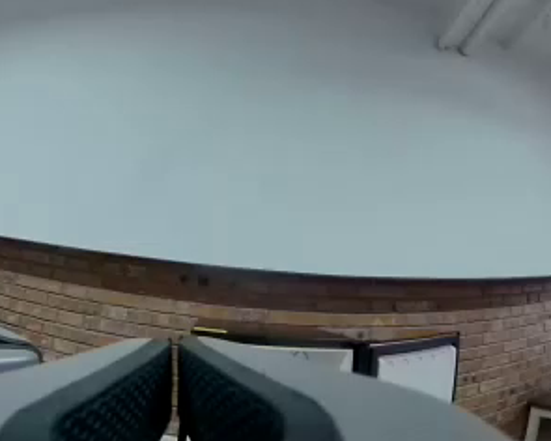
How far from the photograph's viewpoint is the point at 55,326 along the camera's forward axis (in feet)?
2.776

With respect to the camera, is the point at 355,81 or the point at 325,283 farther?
the point at 355,81

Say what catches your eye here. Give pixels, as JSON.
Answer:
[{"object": "fridge", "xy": [320, 361]}]

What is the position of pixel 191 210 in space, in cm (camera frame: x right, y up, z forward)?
(-29.3, 3.5, 97.2)

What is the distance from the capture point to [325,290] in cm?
115.3

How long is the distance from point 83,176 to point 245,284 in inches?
30.18

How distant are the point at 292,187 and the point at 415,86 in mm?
924

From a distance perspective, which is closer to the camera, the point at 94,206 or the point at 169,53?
the point at 94,206

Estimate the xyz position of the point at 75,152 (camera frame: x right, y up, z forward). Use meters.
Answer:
(-0.784, 0.277, 0.913)

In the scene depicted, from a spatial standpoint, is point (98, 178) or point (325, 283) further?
point (325, 283)

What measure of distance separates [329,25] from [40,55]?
1576 millimetres

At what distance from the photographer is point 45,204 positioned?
2.737 ft

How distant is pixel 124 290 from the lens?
37.56 inches

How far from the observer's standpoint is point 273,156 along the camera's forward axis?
1103 millimetres

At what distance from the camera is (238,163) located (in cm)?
105.9

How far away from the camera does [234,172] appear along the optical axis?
3.431 ft

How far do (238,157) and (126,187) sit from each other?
444 millimetres

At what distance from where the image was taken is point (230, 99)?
1.128m
